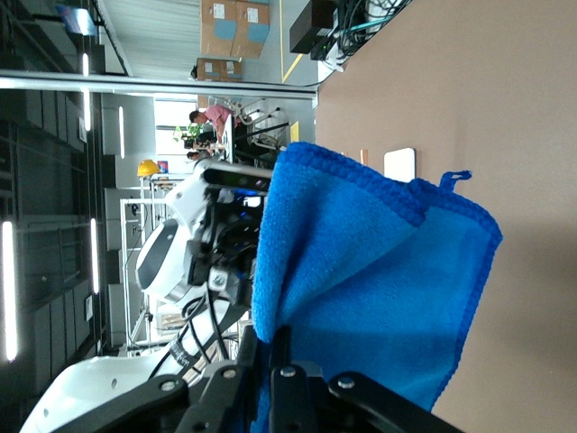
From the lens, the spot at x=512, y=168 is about 52.6 centimeters away.
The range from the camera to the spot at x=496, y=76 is 54.7 centimeters.
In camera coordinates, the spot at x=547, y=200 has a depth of 47.5 centimeters.
